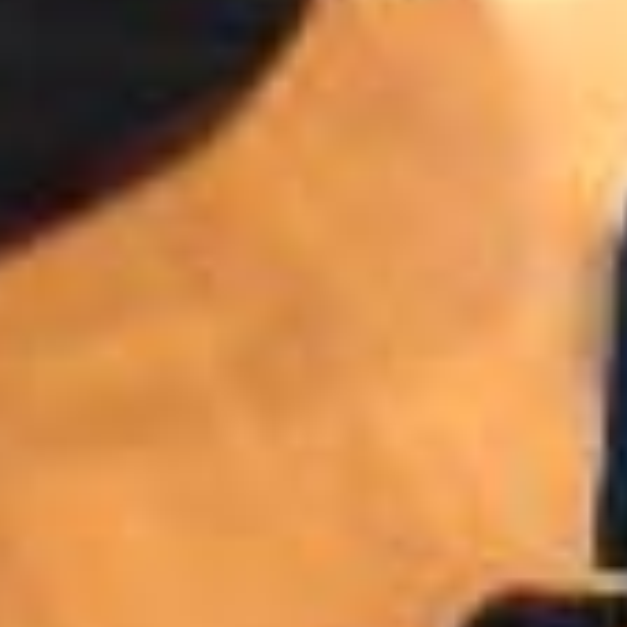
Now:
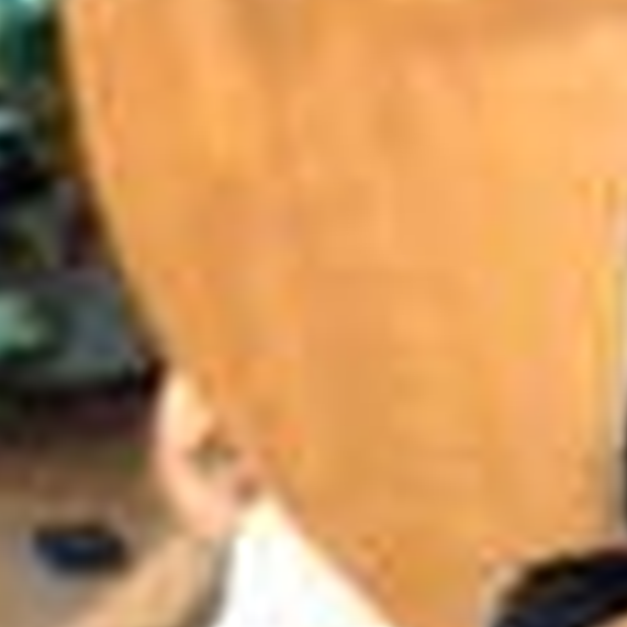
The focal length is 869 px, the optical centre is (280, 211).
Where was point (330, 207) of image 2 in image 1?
[19, 608]
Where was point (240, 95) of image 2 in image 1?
out of view
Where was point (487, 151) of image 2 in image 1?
[110, 560]
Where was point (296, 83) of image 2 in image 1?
out of view
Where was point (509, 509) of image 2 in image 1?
out of view
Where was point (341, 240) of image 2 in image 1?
out of view
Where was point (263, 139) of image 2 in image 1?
out of view
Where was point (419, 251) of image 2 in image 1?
out of view
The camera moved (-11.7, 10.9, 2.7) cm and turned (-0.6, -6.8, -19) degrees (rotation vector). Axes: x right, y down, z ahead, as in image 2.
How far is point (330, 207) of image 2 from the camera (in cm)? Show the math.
Same point in image 1: (19, 608)
Lens distortion: too large to triangulate
Depth by eye ~ 27.5 cm
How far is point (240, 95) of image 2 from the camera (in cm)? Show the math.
Same point in image 1: out of view, so can't triangulate
Depth by eye ~ 30.8 cm
